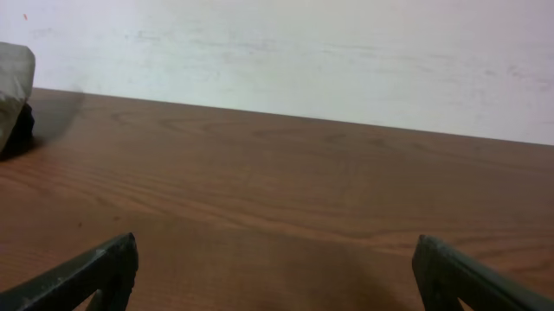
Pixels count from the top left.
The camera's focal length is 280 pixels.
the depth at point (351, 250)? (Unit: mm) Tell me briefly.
Roughly 303 millimetres.
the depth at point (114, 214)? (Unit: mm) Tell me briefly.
Roughly 335 millimetres.
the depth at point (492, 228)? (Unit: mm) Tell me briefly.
Roughly 340 millimetres.
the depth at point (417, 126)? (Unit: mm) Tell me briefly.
Roughly 581 millimetres.
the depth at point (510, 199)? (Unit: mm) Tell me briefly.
Roughly 390 millimetres.
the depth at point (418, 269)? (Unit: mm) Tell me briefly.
Roughly 93 millimetres.
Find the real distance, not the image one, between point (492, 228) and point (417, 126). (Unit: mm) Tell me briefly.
About 285 millimetres.
